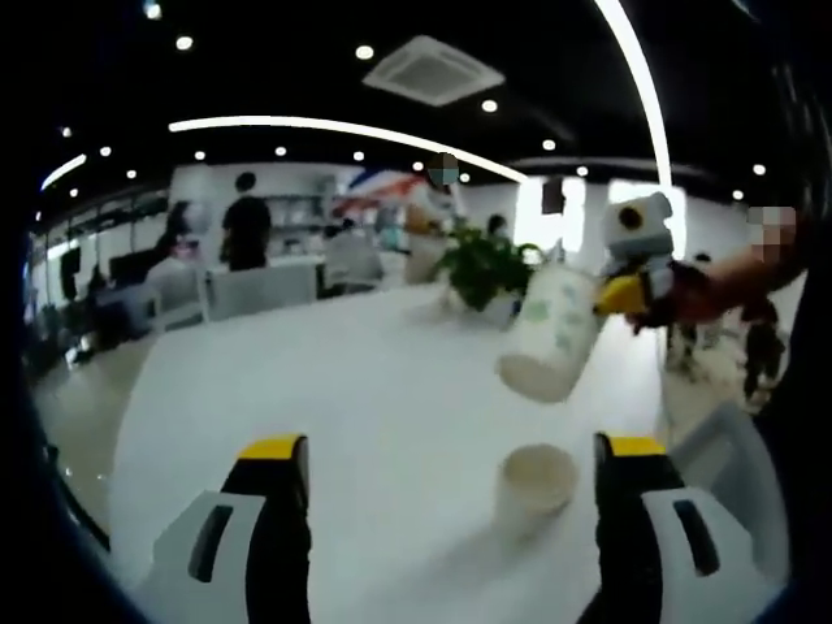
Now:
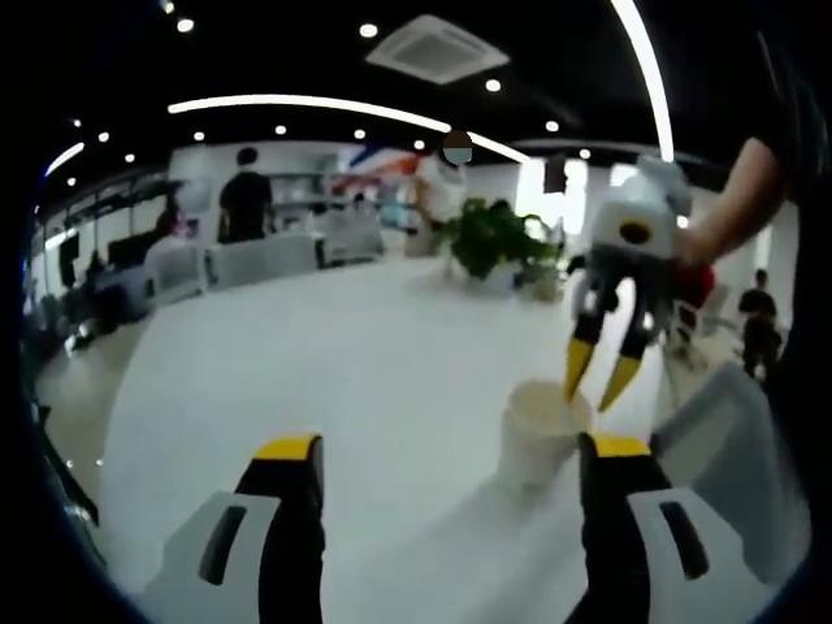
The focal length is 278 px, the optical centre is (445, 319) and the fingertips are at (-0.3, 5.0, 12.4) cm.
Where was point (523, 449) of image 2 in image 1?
[513, 511]
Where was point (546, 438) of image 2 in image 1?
[532, 508]
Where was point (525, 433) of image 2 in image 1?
[515, 499]
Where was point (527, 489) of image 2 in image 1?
[520, 539]
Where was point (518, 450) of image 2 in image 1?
[509, 511]
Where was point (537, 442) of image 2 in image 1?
[526, 507]
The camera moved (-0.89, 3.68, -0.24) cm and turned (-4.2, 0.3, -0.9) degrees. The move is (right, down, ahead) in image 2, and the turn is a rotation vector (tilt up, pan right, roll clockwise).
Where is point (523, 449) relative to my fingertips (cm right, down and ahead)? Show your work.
Match in image 1: (513, 511)
Lens distortion: too large to triangulate
Depth by eye ≈ 19.4 cm
Right of the camera ≈ 6.1 cm
Down from the camera ≈ 10.2 cm
From the fingertips = (right, down, depth) - fingertips = (6.1, 10.2, 19.4) - (-0.3, 5.0, 12.4) = (6.4, 5.2, 7.0) cm
Is that point where the fingertips would close? no
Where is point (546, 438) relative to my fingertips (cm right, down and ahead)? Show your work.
Match in image 1: (532, 508)
Lens distortion: too large to triangulate
Depth by eye ≈ 18.0 cm
Right of the camera ≈ 7.4 cm
Down from the camera ≈ 8.7 cm
From the fingertips = (right, down, depth) - fingertips = (7.4, 8.7, 18.0) - (-0.3, 5.0, 12.4) = (7.7, 3.7, 5.6) cm
Is that point where the fingertips would close? no
